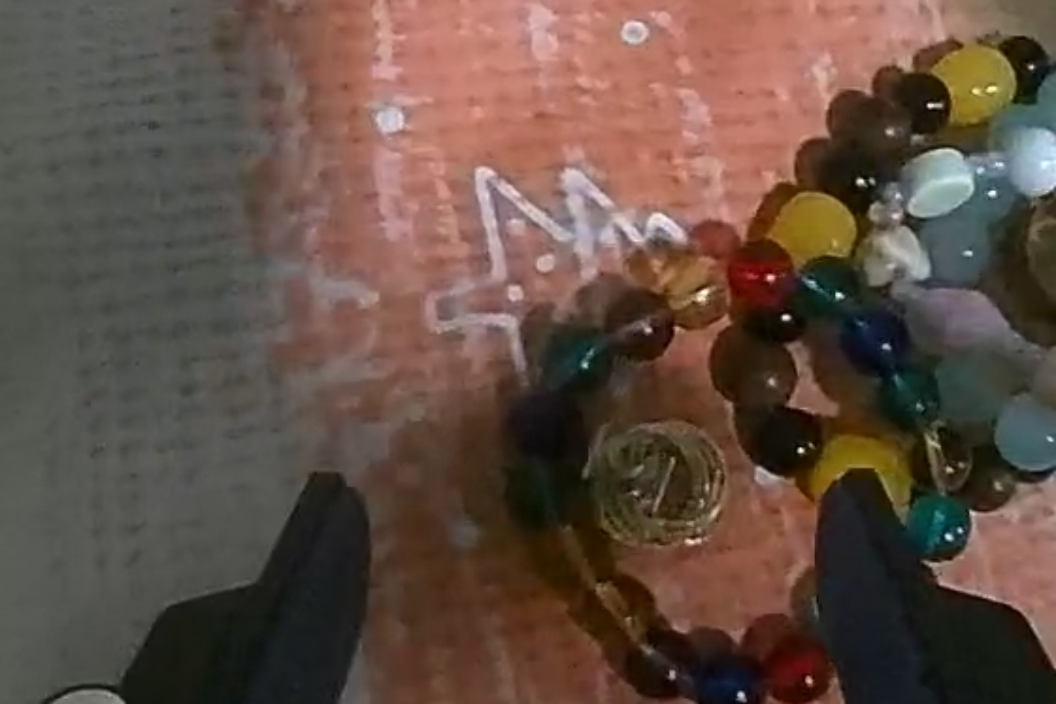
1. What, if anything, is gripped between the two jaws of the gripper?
Nothing appears to be gripped, as the jaws are wide open, though the right one overlaps some beads in view.
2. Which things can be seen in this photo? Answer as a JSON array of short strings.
["strings of multicoloured beads", "round gold-coloured coiled piece", "reddish surface with white markings", "grey ribbed surface", "two dark gripper jaws"]
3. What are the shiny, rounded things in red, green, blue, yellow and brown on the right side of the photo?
They are beads strung together, like bracelets or necklaces.
4. The small gold charm seen at [660, 482] width?
0.020 metres.
